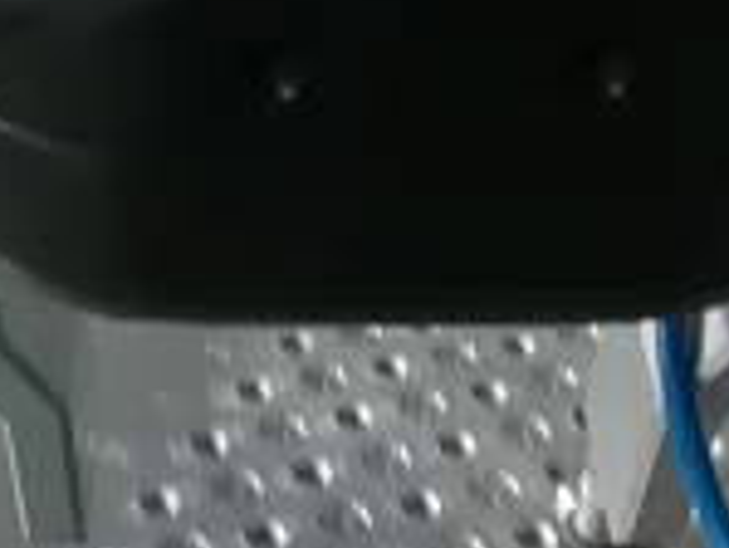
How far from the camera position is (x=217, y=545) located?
237mm

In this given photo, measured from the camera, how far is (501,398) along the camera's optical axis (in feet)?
0.936

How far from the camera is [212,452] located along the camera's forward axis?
0.860 feet

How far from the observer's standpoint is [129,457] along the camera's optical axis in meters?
0.257

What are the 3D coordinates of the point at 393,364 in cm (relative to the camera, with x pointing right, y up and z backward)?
(0.6, -1.8, -29.3)

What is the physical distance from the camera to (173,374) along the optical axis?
28.4 cm

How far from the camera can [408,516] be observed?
24.9cm

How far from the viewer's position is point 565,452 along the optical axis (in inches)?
10.60

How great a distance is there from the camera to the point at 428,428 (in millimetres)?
273

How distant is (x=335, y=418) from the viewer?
0.274 metres

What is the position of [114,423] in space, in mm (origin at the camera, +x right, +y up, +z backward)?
(-45, -27, -267)
